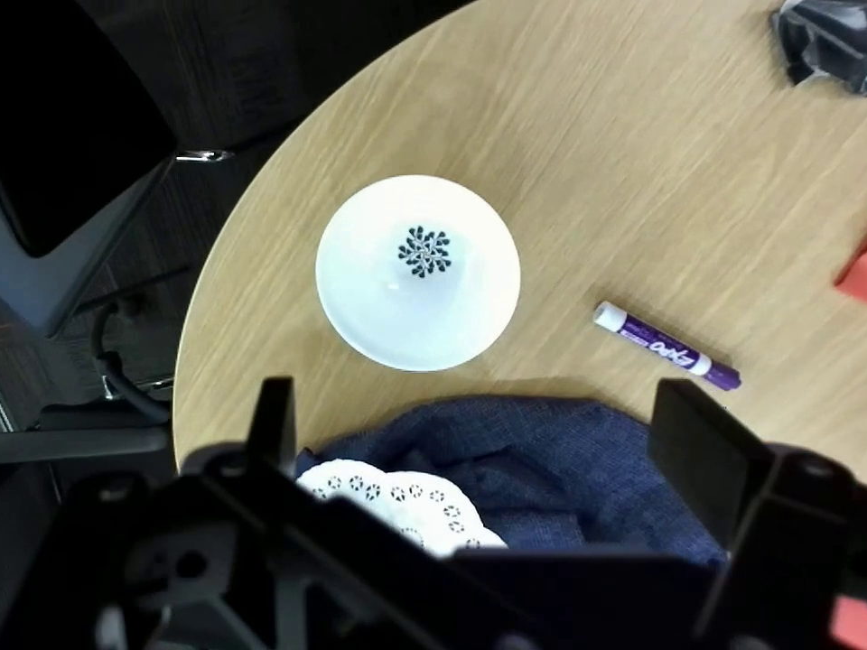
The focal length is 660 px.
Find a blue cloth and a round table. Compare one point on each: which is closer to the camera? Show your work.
Blue cloth: pixel (576, 459), depth ≈ 56.8 cm
Round table: pixel (630, 171), depth ≈ 47.2 cm
Comparison: 47.2 < 56.8
Closer to the camera: round table
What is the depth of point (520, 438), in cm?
56.1
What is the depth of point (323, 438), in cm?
62.1
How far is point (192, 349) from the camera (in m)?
0.611
